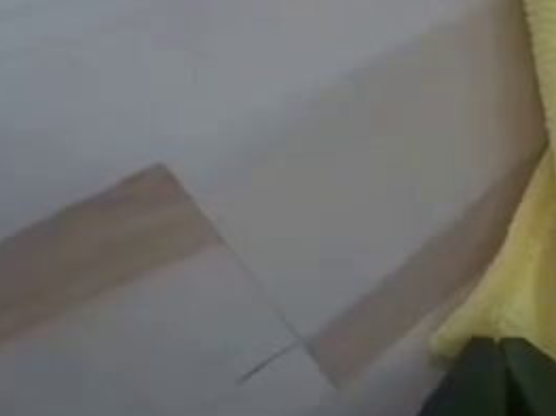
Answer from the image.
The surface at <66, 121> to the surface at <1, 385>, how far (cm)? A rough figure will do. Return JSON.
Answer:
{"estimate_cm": 3}
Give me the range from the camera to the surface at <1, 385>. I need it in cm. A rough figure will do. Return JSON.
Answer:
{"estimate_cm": 8}
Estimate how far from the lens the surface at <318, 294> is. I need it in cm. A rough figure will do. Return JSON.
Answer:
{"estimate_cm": 9}
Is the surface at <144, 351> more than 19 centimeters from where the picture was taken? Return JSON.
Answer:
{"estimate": false}
